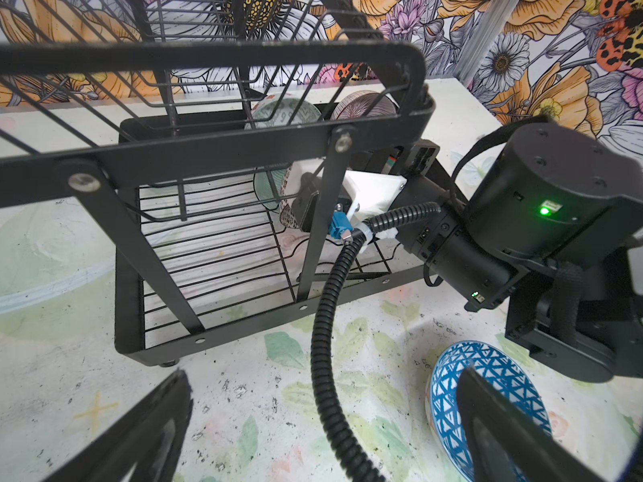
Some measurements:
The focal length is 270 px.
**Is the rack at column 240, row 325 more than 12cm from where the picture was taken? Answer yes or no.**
Yes

